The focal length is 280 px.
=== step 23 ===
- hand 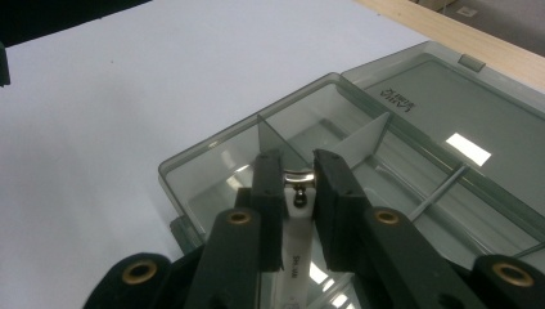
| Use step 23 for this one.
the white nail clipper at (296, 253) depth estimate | 3.5 in |
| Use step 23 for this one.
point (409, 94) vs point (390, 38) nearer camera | point (409, 94) |
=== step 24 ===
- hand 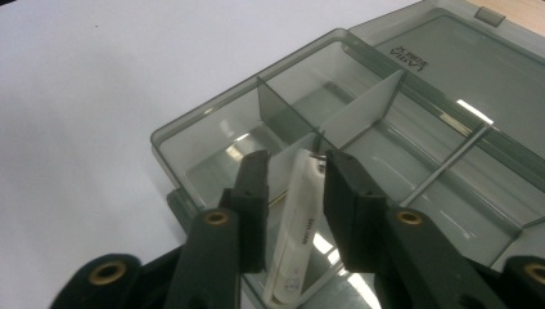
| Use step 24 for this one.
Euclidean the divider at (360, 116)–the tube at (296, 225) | 3.2 in |
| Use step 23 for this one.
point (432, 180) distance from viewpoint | 6.9 in |
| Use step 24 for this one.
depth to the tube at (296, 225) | 4.0 in |
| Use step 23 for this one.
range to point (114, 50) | 10.6 in |
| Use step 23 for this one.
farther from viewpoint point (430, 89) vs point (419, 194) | point (430, 89) |
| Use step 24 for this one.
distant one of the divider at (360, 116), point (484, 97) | point (484, 97) |
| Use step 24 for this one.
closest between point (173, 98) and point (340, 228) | point (340, 228) |
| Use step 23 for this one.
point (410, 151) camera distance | 6.9 in |
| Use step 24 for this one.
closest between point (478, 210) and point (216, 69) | point (478, 210) |
